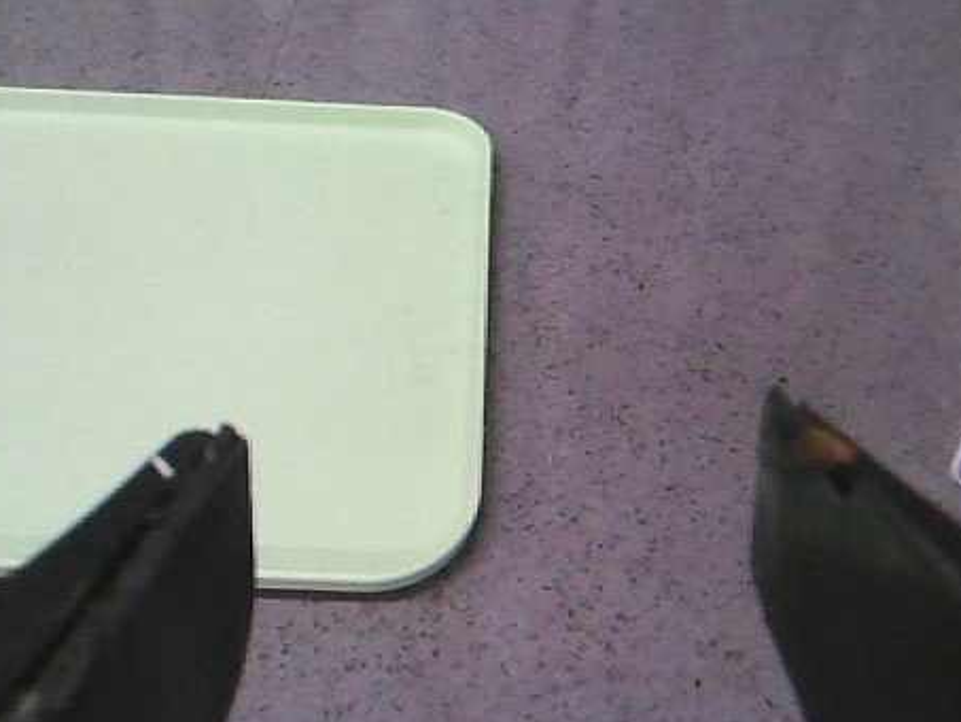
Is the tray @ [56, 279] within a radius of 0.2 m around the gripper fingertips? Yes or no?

no

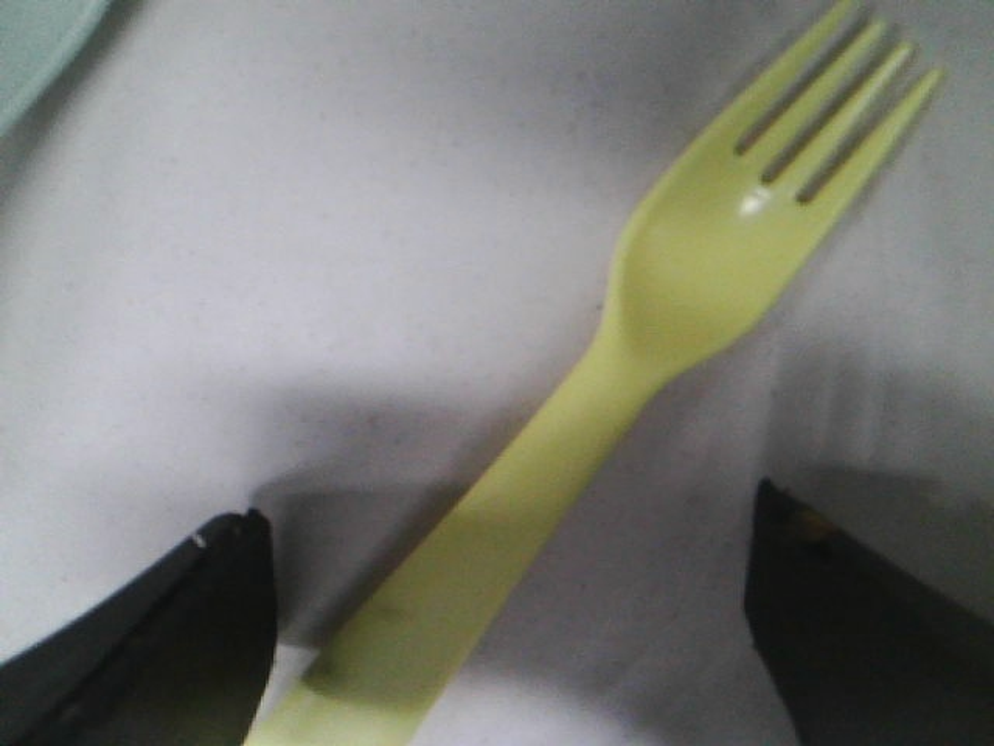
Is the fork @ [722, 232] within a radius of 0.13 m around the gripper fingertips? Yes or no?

yes

